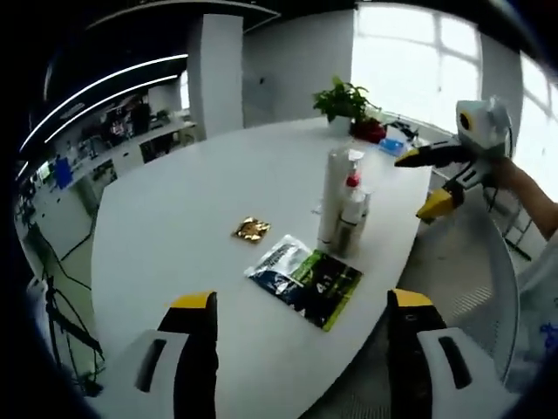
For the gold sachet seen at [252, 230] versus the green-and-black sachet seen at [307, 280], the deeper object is the gold sachet.
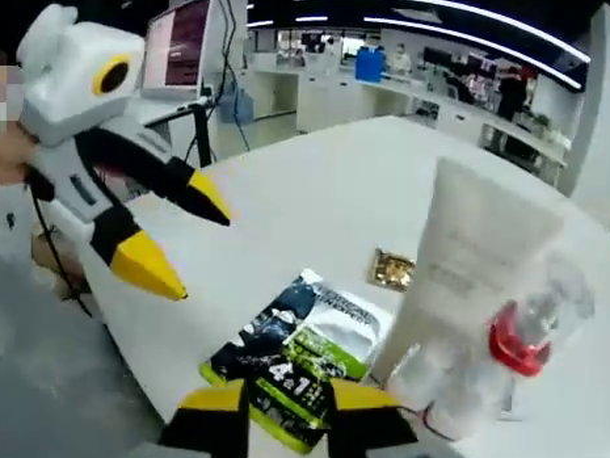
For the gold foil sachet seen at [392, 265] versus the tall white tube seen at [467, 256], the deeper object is the gold foil sachet.
